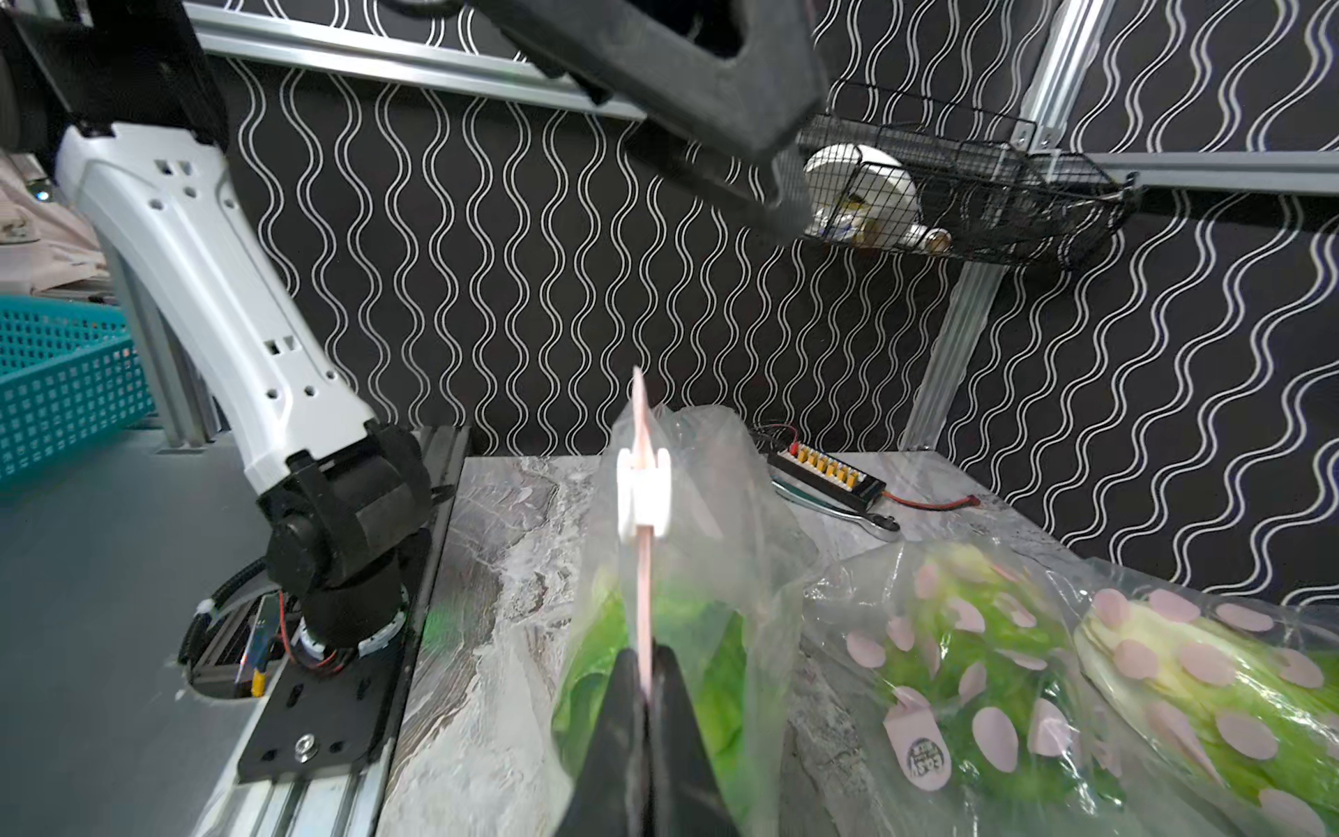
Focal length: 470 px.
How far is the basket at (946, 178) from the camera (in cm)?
59.8
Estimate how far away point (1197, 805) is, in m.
0.32
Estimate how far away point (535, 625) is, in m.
0.38
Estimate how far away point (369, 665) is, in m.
0.33
